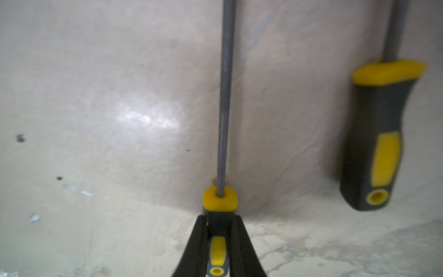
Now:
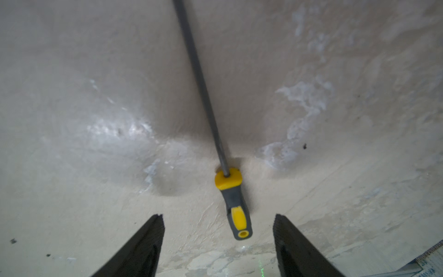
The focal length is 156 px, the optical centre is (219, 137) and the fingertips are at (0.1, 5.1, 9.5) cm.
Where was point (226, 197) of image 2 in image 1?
[379, 106]
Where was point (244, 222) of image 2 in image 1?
[390, 171]
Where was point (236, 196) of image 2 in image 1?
[397, 109]
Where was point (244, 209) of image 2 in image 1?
[400, 144]
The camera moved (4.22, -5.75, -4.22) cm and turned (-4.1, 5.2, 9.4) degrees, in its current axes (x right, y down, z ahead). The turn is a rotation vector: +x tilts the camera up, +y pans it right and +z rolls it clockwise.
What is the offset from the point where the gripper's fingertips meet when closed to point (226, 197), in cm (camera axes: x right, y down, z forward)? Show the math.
In image 1: (379, 106)
Lens distortion: small
With the camera's turn undone = (379, 106) rotated by (4.1, -5.2, -9.4) degrees = (348, 74)
Shift in y = 74 − 197 = -123 px
Pixels from centre = 74 − 137 = -63 px
Depth = (focal length × move down − pixels from centre × move ahead) / shift = (156 × (-5.75) − (-63) × (-4.22)) / (-123) = (-897 − 265.86) / (-123) = -1162.86 / (-123) = 9.5 cm
Right of the camera ≈ 0.5 cm
Down from the camera ≈ 3.4 cm
Offset = (right, down, depth) − fingertips = (0.5, 3.4, 9.5) − (0.1, 5.1, 9.5) = (0.4, -1.7, 0.0) cm
Is that point where the fingertips would close? maybe
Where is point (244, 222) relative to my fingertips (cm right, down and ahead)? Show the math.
In image 1: (390, 171)
Lens distortion: small
With the camera's turn undone = (390, 171) rotated by (4.1, -5.2, -9.4) degrees = (363, 133)
Shift in x = 363 − 244 = 119 px
Pixels from centre = 363 − 219 = 144 px
Depth = (focal length × move right − pixels from centre × move ahead) / shift = (156 × 4.22 − 144 × (-4.22)) / 119 = (658.32 − (-607.68)) / 119 = 1266 / 119 = 10.6 cm
Right of the camera ≈ 1.8 cm
Down from the camera ≈ 5.3 cm
Offset = (right, down, depth) − fingertips = (1.8, 5.3, 10.6) − (0.1, 5.1, 9.5) = (1.7, 0.2, 1.1) cm
Is that point where the fingertips would close? maybe
